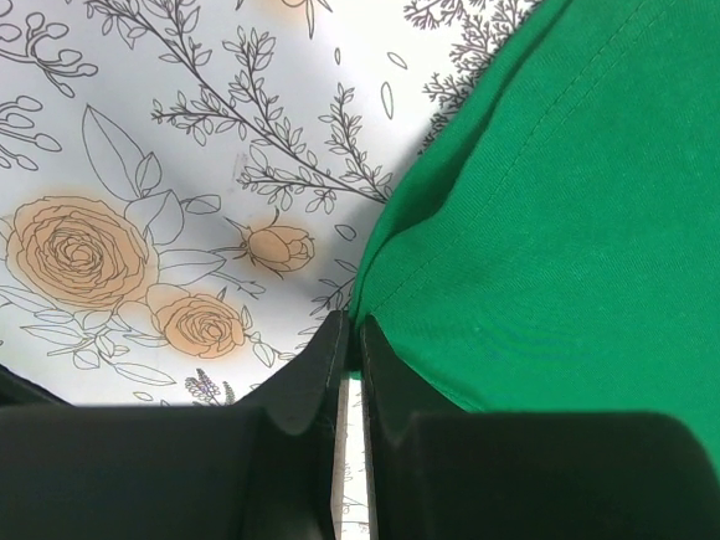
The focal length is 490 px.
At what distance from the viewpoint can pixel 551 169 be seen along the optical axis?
131 millimetres

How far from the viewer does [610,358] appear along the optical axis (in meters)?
0.174

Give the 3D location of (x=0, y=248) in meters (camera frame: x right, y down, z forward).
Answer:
(-0.101, -0.006, 0.134)

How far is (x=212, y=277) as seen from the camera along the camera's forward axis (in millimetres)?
146

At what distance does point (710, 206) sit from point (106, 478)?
167 mm

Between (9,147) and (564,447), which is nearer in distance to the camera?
(564,447)

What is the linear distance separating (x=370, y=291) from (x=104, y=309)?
8.2 cm

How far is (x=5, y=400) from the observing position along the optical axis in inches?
6.47

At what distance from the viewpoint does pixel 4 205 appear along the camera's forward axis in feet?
0.418

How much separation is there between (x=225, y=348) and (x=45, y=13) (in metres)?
0.104

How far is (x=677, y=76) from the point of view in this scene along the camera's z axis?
0.398 feet

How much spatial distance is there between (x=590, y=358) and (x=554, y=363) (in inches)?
0.52

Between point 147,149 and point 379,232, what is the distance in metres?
0.065

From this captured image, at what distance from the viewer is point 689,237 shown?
0.148 meters

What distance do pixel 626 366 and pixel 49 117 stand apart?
0.645 feet

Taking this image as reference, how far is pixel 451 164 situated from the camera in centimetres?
12.9

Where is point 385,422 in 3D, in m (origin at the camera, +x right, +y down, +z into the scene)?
(0.004, 0.022, 0.071)

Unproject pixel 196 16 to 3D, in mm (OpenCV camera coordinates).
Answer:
(-36, -56, 107)

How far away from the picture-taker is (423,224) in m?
0.137

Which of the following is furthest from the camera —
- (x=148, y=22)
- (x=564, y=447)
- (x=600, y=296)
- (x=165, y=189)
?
(x=600, y=296)

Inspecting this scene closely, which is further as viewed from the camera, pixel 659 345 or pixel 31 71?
pixel 659 345

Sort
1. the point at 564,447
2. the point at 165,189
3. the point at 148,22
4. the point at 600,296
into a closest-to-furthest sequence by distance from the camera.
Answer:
the point at 564,447 → the point at 148,22 → the point at 165,189 → the point at 600,296

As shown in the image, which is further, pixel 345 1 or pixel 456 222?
pixel 456 222
